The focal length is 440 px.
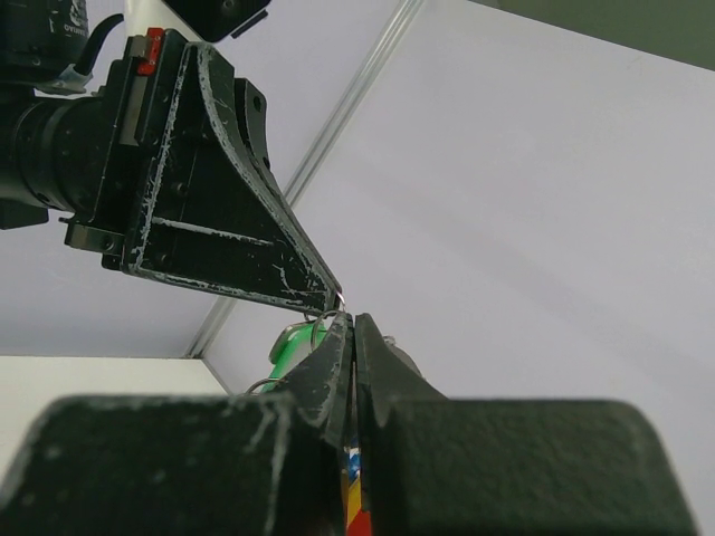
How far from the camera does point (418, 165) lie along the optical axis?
0.831 meters

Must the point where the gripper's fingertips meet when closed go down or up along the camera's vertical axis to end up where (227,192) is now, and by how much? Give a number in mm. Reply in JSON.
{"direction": "up", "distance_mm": 51}

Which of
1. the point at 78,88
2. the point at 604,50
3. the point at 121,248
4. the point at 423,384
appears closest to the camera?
the point at 423,384

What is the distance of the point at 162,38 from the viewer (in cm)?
17.1

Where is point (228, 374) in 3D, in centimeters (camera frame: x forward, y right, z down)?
(96.4, -29.0, 23.0)

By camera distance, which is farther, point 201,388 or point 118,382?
point 201,388

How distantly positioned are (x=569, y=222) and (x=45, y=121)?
26.55 inches

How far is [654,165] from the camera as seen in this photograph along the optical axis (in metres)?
0.635

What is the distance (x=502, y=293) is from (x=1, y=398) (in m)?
0.743

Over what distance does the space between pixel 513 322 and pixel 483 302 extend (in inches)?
2.29

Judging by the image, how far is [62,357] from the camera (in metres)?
0.722

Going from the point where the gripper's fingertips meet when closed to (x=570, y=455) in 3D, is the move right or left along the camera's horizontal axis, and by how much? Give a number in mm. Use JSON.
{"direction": "right", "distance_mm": 17}

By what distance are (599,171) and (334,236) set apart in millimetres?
486

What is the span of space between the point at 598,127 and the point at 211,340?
2.887 feet

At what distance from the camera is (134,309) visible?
33.44 inches

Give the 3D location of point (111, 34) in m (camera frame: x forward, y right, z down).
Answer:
(0.577, -0.332, -0.318)

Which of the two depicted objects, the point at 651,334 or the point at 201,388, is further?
the point at 201,388

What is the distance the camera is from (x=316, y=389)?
83mm

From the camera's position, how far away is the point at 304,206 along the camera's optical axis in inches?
37.44

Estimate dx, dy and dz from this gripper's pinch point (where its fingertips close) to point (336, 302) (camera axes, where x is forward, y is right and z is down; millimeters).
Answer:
(26, -8, -5)

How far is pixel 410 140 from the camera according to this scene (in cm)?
85.1

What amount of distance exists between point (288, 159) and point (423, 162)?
292 mm

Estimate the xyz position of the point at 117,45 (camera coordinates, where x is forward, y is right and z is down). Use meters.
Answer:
(0.588, -0.330, -0.309)

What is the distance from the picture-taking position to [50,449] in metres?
0.032

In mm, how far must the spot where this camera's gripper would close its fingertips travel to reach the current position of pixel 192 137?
106

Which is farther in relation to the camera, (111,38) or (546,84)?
(546,84)

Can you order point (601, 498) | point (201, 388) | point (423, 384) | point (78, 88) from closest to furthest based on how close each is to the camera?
1. point (601, 498)
2. point (423, 384)
3. point (78, 88)
4. point (201, 388)
